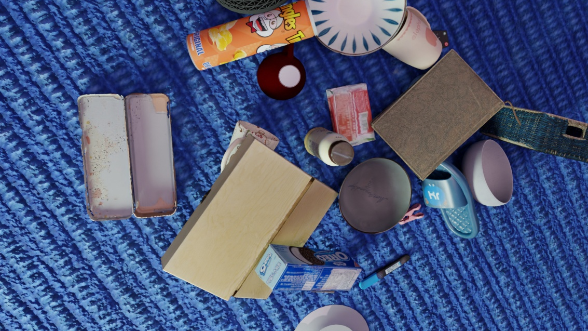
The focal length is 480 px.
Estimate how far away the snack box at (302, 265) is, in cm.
85.8
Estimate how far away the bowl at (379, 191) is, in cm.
93.1
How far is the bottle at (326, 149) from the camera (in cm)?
84.0
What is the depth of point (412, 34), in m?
0.850
